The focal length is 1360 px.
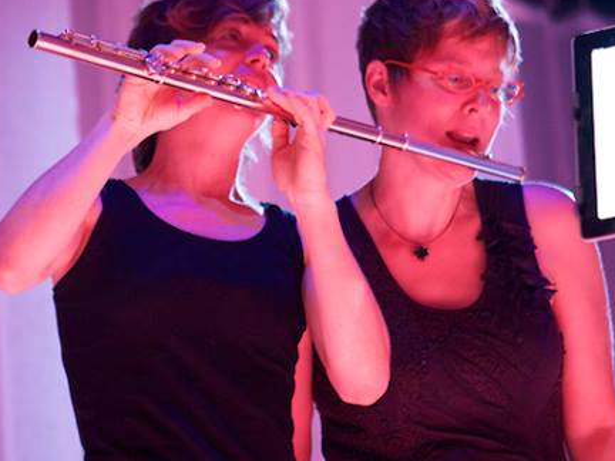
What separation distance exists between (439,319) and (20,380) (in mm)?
768

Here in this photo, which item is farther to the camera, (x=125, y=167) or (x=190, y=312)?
(x=125, y=167)

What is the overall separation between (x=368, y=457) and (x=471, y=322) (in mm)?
223

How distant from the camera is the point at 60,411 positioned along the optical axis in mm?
2258

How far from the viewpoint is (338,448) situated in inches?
71.7

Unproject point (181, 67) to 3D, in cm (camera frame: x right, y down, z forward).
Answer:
(-16, -20, 167)

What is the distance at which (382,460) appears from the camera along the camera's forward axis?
1779mm

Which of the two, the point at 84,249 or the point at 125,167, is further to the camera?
the point at 125,167

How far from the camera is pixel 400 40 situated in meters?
1.90

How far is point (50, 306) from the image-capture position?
7.47 feet

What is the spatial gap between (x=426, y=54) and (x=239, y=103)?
0.30 metres

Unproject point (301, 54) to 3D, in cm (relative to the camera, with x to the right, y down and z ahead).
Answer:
(-2, -44, 337)

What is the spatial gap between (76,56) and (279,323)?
0.43 m

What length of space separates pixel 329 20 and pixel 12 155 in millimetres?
1165

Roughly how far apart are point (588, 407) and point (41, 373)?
0.90 metres

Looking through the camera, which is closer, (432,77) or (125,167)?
(432,77)

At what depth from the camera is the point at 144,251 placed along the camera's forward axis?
1.69 m

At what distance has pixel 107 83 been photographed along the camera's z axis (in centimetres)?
427

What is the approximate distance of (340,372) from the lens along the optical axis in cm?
173

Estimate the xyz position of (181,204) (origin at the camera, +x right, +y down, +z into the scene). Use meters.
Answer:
(-0.17, -0.04, 1.82)

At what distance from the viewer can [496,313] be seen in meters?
1.82
